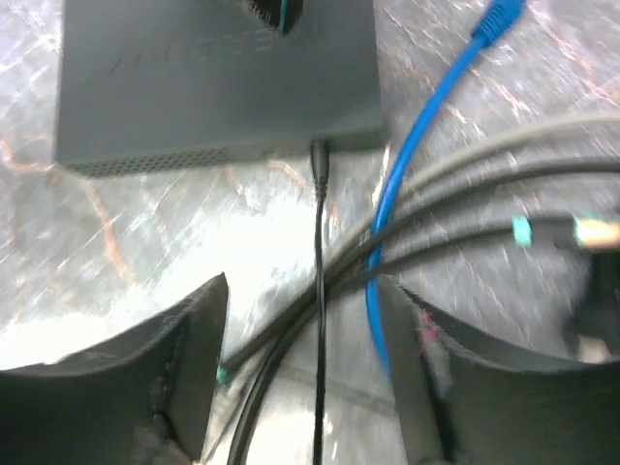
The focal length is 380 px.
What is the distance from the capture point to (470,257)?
169 millimetres

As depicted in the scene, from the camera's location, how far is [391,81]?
0.187 m

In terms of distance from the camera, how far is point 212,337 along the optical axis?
12.4 centimetres

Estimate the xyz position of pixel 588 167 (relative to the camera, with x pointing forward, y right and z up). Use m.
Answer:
(0.154, 0.115, 0.027)

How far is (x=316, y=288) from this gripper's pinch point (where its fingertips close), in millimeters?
24

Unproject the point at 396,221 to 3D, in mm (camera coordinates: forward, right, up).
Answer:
(165, 38, 5)

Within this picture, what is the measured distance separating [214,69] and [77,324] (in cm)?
14.7

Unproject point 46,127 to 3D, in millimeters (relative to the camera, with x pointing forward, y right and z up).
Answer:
(217, -152, 61)

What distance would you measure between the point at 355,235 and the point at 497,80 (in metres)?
0.100

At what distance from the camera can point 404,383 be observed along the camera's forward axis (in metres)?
0.113

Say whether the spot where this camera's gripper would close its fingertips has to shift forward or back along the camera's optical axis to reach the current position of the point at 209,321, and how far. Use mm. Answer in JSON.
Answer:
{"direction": "back", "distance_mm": 28}

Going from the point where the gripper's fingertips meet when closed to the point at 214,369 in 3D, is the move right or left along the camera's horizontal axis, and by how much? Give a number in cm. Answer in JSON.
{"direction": "left", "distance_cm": 3.0}

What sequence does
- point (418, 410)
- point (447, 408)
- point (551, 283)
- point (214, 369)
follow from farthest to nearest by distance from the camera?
point (551, 283), point (214, 369), point (418, 410), point (447, 408)

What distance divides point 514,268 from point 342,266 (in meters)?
0.076

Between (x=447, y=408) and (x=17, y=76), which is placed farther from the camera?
(x=17, y=76)

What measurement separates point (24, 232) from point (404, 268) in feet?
0.676

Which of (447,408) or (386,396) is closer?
(447,408)

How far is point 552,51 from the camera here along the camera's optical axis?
0.176 m

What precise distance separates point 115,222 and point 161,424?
0.480 ft

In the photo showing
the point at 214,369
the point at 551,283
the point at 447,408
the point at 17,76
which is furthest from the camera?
the point at 17,76

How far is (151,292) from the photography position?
0.628 feet

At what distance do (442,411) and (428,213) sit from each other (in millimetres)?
107

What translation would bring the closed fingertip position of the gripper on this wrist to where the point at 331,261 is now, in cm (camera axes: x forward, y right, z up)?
(3.0, 1.3, 0.8)

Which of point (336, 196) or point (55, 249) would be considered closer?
point (336, 196)

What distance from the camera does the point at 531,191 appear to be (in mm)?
169

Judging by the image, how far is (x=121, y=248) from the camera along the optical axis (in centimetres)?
19.8

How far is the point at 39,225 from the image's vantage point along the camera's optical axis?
0.208m
